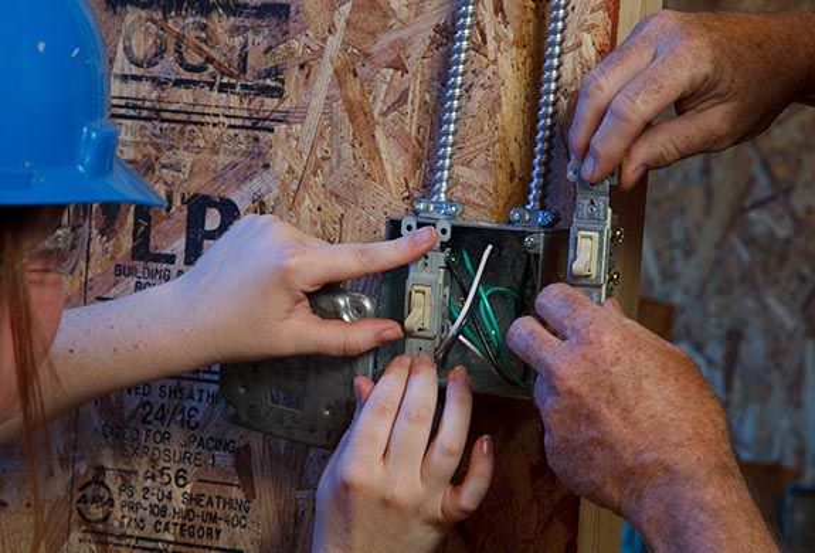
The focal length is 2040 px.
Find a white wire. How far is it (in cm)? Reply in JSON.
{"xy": [469, 295], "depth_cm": 144.3}
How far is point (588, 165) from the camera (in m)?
1.406
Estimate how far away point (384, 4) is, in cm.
152.0
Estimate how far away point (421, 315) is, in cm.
144.8
